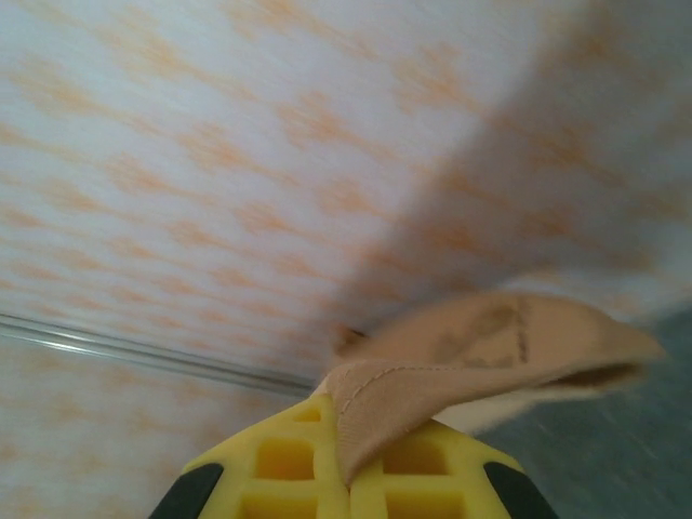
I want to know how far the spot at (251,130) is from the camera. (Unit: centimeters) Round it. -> 34 centimeters
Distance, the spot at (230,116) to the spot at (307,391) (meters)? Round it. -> 0.68 meters
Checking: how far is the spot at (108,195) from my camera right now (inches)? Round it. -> 16 inches
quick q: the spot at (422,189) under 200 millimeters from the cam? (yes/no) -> no
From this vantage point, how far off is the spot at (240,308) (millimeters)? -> 619 millimeters
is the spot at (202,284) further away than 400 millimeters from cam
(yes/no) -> yes
